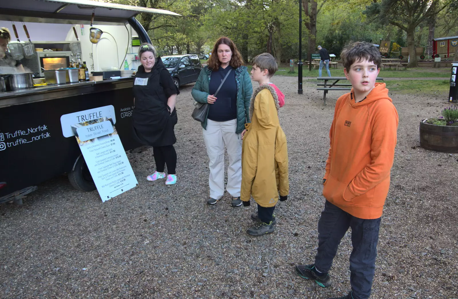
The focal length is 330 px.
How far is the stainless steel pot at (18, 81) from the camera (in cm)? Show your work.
Edge pixels: (5, 83), (33, 79)
True size ≈ 32.0 cm
Apparent size = √((33 - 5)² + (83 - 79)²) = 28 px
Distance = focal length · true size / apparent size = 330 · 32.0 / 28 = 377.1 cm
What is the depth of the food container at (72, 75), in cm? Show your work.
Edge pixels: (71, 67), (71, 82)
True size ≈ 20.0 cm
Apparent size = 82 - 67 = 15 px
Distance = focal length · true size / apparent size = 330 · 20.0 / 15 = 440.0 cm
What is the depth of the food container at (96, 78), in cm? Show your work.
Edge pixels: (89, 79), (103, 78)
True size ≈ 19.6 cm
Apparent size = √((103 - 89)² + (79 - 78)²) = 14 px
Distance = focal length · true size / apparent size = 330 · 19.6 / 14 = 462.0 cm
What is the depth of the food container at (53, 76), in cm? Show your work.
Edge pixels: (44, 77), (66, 76)
True size ≈ 27.4 cm
Apparent size = √((66 - 44)² + (77 - 76)²) = 22 px
Distance = focal length · true size / apparent size = 330 · 27.4 / 22 = 411.0 cm
